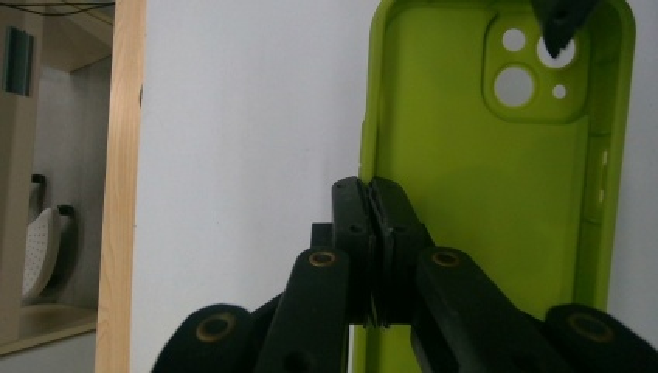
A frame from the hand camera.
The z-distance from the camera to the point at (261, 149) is 0.26 m.
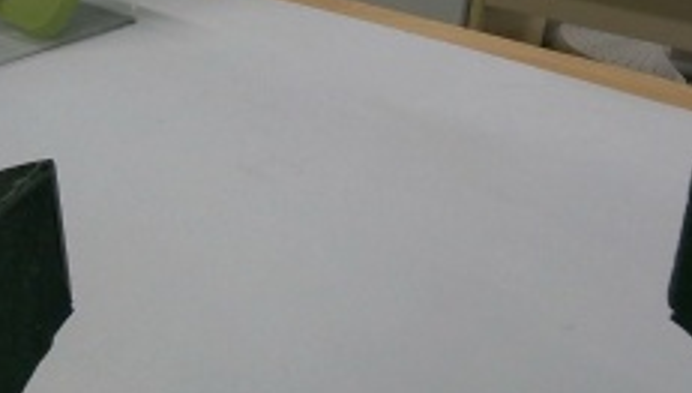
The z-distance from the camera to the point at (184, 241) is 0.26 m.
